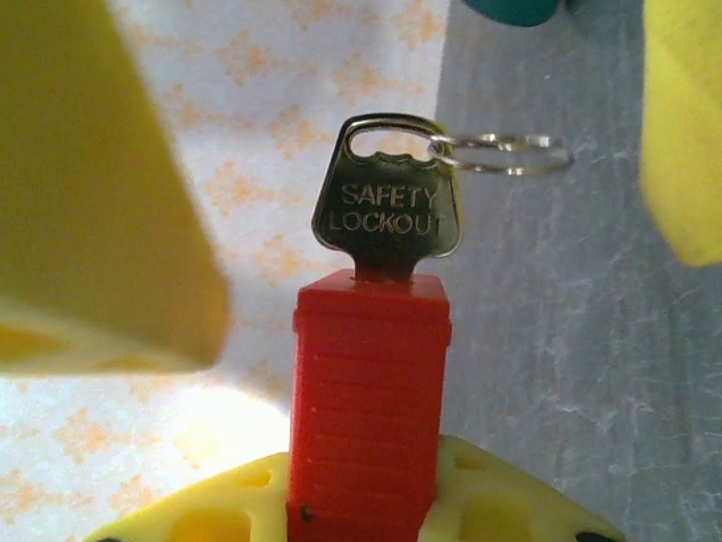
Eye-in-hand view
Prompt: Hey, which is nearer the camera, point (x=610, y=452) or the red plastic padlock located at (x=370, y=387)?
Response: The red plastic padlock located at (x=370, y=387).

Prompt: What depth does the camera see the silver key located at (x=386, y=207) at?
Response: 8.2 cm.

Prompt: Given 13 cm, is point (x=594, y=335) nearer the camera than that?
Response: No.

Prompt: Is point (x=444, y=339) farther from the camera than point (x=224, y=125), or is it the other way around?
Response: Point (x=224, y=125).

